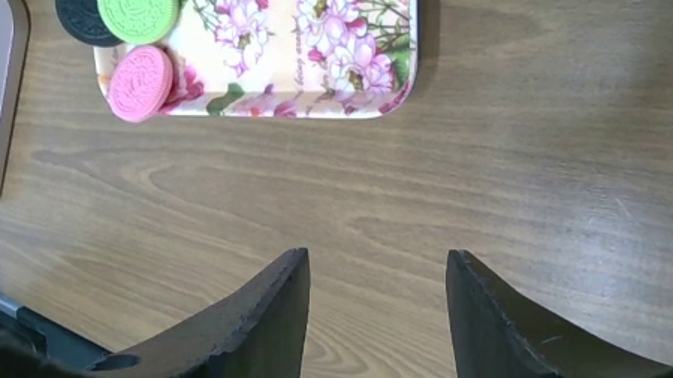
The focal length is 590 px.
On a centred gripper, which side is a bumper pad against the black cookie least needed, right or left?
Right.
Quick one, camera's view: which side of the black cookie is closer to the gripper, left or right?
Right.
